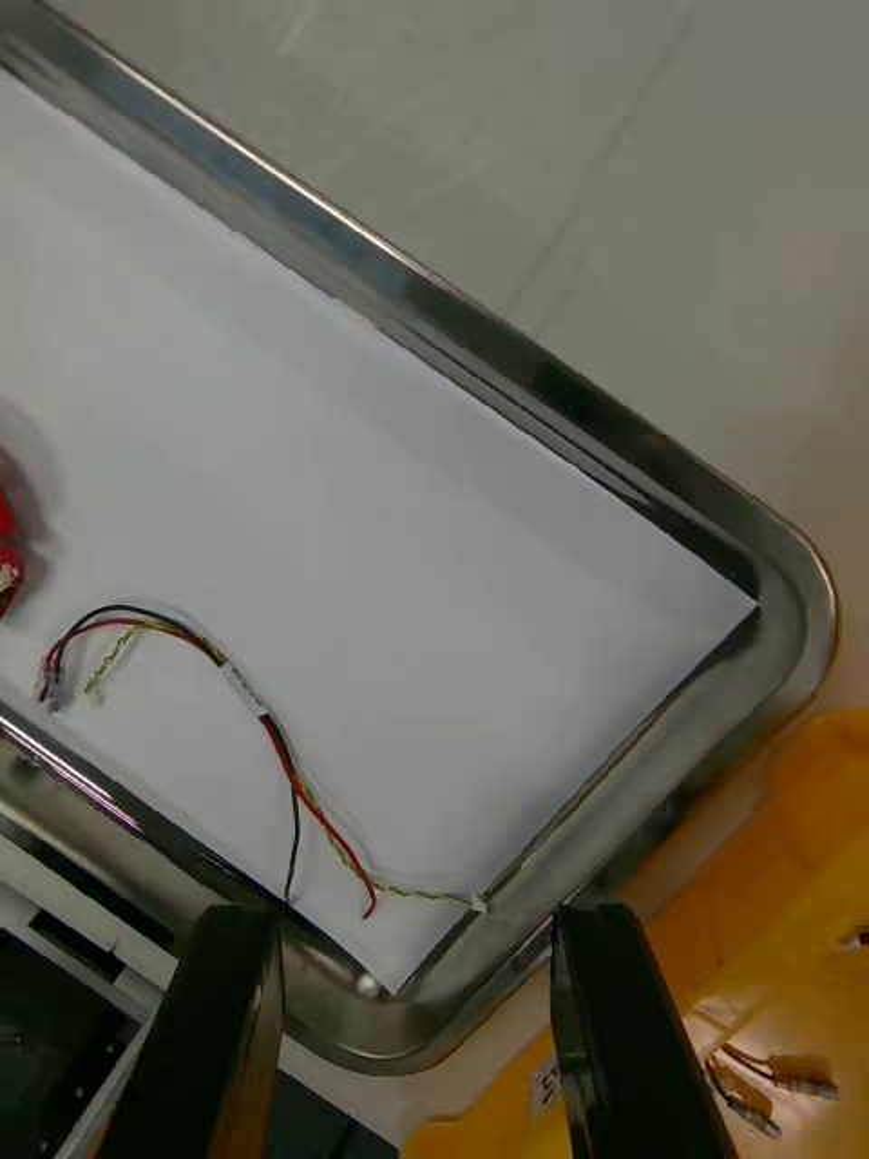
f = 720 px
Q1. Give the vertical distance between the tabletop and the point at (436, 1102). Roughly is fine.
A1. 0 in

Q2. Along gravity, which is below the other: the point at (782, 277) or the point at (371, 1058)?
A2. The point at (782, 277)

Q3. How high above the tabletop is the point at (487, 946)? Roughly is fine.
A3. 1 in

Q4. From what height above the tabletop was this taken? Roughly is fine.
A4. 9 in

